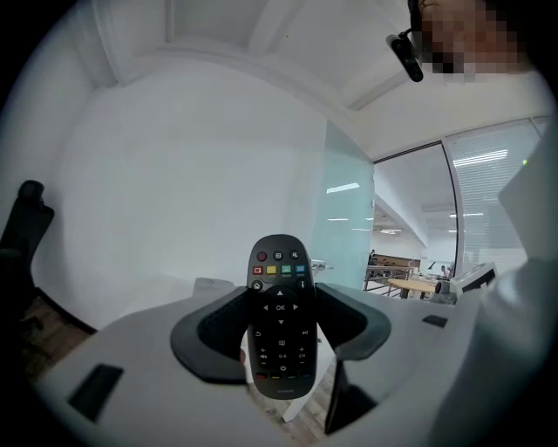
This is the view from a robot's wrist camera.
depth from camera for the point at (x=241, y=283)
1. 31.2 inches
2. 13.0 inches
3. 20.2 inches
1.
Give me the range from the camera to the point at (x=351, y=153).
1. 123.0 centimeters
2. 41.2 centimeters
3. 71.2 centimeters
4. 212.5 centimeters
1.
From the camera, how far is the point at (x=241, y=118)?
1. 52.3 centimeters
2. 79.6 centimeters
2.
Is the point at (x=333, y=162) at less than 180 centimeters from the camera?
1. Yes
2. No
1.
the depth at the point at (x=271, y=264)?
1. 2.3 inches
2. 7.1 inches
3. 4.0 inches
3.
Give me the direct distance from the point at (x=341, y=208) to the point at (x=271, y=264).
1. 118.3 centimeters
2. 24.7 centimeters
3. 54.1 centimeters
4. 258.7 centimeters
1.
